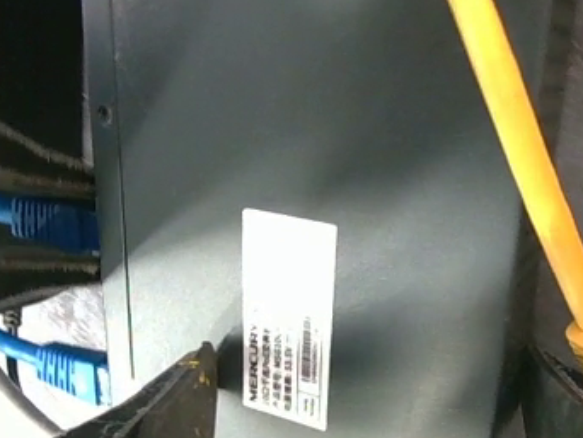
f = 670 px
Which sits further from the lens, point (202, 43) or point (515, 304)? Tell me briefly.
Point (202, 43) is further away.
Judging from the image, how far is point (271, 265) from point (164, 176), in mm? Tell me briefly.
31 mm
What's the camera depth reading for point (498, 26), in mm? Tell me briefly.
It's 92 mm away.
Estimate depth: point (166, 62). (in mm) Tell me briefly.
141 mm or so.
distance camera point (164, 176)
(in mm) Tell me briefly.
It's 147 mm away.
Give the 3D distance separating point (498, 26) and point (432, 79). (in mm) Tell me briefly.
Looks like 19 mm.
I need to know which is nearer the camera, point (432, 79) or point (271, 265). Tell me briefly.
Point (432, 79) is nearer.
